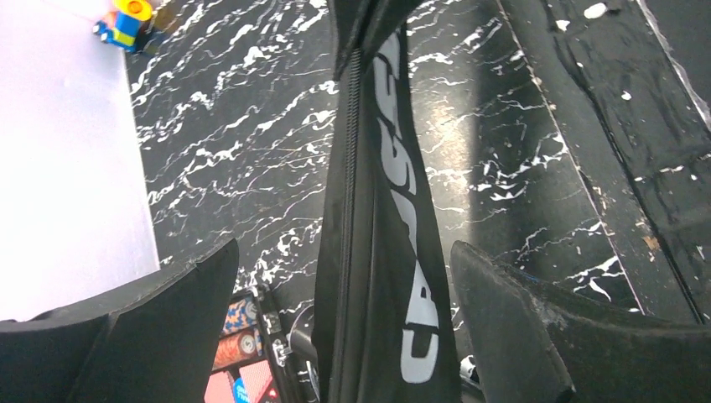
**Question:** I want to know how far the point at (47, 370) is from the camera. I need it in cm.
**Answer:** About 5.6 cm

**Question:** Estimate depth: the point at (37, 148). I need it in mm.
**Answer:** About 620 mm

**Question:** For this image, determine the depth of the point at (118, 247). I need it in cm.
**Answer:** About 66.8 cm

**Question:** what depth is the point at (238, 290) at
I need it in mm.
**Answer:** About 589 mm

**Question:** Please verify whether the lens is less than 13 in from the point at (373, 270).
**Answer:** Yes

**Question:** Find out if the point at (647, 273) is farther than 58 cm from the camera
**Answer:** No

